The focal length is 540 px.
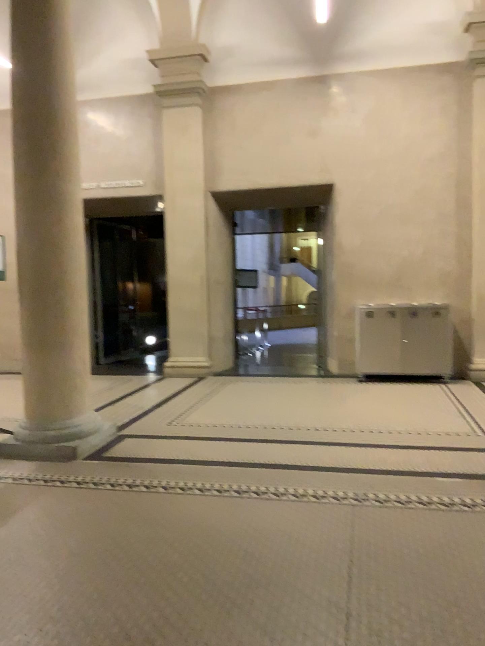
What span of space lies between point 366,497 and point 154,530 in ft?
4.31

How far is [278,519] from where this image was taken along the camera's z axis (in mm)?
3041

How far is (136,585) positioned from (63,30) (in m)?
4.02

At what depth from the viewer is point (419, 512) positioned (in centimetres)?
309

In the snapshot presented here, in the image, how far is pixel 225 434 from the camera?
4.78 meters

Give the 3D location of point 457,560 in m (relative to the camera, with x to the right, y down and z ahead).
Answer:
(1.02, 1.16, 2.55)

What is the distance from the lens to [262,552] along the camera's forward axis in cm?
267

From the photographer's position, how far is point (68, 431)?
445 centimetres

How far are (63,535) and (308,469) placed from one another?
5.70 feet

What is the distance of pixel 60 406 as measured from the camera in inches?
171

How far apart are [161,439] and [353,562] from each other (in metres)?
2.42

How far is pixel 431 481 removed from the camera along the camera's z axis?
11.6ft

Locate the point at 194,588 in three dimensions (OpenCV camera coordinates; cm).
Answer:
(-21, 120, 238)

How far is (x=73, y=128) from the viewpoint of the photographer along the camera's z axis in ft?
14.1

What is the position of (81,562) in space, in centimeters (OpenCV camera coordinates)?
(-78, 119, 260)

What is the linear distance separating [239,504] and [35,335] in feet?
7.30

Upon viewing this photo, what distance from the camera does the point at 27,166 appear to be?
4305 millimetres

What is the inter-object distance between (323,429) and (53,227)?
2854 millimetres
